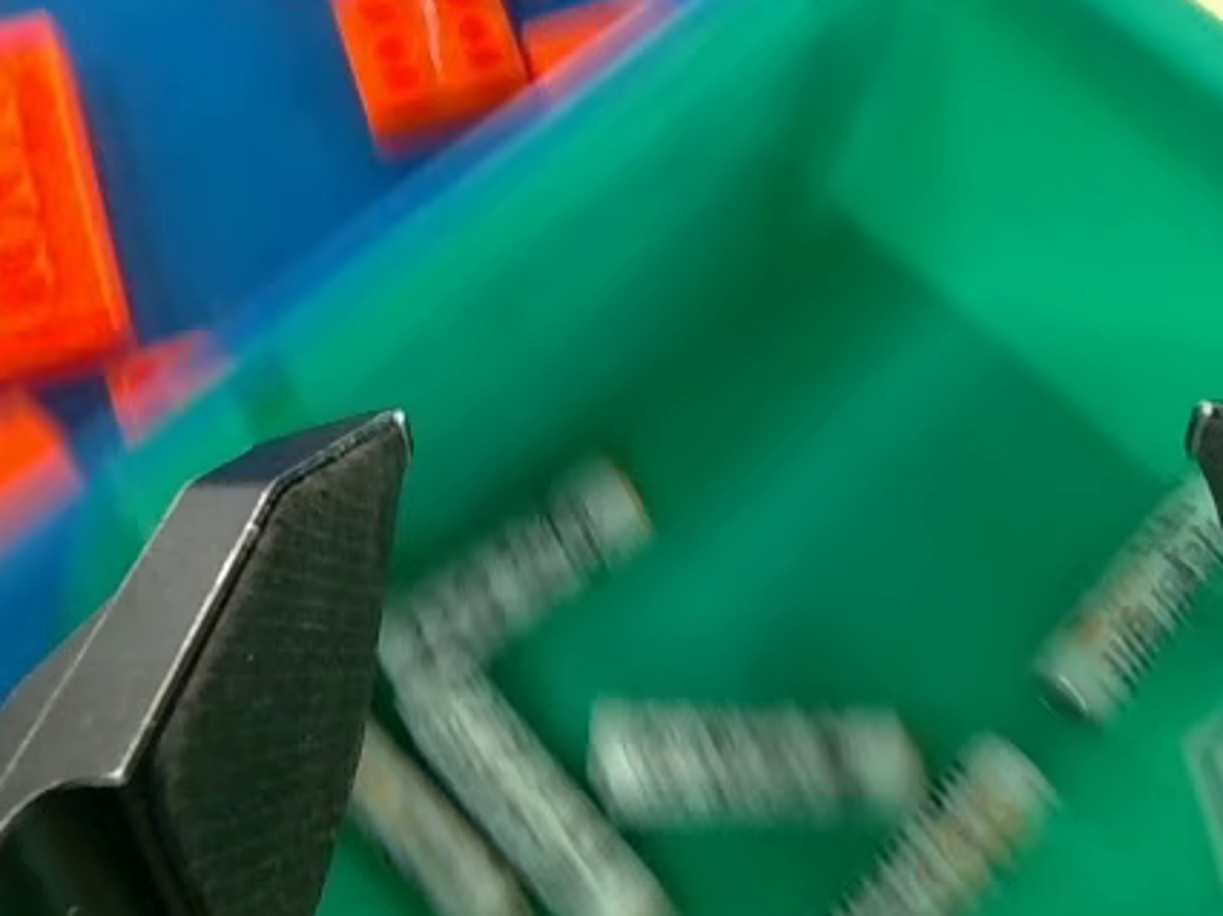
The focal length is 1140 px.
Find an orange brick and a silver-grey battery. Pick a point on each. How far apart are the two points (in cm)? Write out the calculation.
Orange brick: pixel (7, 245), depth ≈ 20.2 cm
Silver-grey battery: pixel (538, 819), depth ≈ 18.0 cm
Difference across the image ≈ 13.5 cm
Depth difference = 20.2 − 18.0 = 2.2 cm
Straight-line distance = √(difference across the image² + depth difference²) = √(13.5² + 2.2²) = 13.7 cm
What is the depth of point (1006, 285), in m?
0.220
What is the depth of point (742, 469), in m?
0.213
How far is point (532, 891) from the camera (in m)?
0.179
